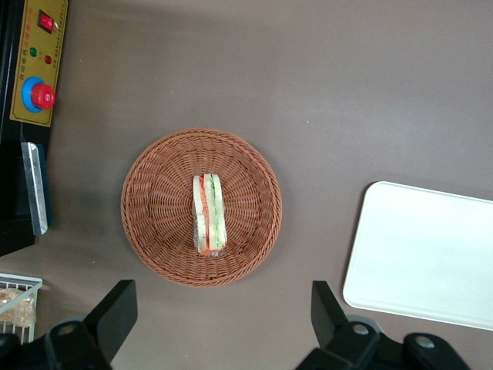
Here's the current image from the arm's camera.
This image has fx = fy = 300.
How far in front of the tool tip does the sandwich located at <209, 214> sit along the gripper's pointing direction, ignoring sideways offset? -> 0.339 metres along the approach axis.
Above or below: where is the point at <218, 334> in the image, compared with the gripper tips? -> The point at <218, 334> appears below the gripper tips in the image.
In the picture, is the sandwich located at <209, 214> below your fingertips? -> No.
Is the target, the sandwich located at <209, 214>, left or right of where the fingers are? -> left
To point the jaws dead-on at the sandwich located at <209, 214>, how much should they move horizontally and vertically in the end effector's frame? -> It's 0.051 metres to the left and 0.048 metres down in the gripper's frame.
